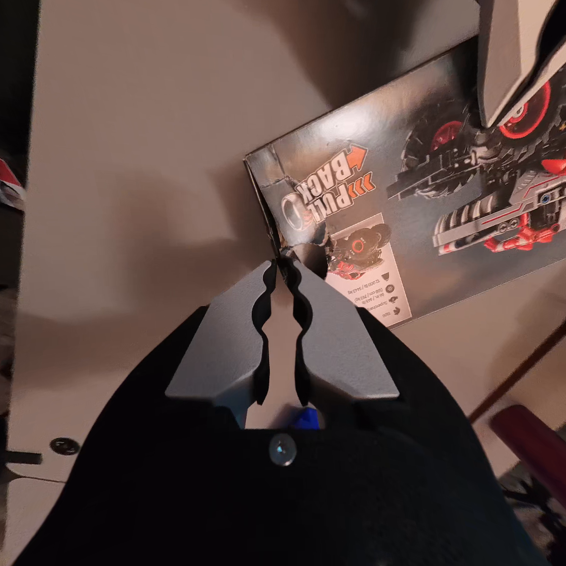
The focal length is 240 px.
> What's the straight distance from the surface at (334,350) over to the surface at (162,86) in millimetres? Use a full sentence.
The Euclidean distance from the surface at (334,350) to the surface at (162,86) measures 222 millimetres.
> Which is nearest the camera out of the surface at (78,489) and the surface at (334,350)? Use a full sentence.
Between the surface at (78,489) and the surface at (334,350), the one that comes first in depth is the surface at (78,489).
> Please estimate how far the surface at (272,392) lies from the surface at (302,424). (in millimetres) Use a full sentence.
The surface at (272,392) and the surface at (302,424) sit about 51 millimetres from each other.
